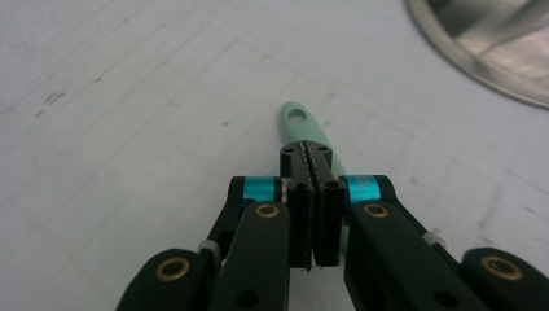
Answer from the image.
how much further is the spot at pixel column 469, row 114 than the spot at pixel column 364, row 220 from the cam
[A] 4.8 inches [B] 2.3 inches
B

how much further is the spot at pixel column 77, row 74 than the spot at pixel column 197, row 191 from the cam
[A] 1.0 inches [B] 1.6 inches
A

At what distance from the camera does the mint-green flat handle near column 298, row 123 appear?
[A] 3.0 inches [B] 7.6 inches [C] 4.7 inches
C

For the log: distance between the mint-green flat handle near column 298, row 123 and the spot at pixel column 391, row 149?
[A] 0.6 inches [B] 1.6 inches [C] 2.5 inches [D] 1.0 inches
B

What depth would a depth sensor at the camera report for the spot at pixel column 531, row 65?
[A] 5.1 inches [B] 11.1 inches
A

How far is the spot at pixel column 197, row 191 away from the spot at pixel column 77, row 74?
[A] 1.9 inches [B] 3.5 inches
B

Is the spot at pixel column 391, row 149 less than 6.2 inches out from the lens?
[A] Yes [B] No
A

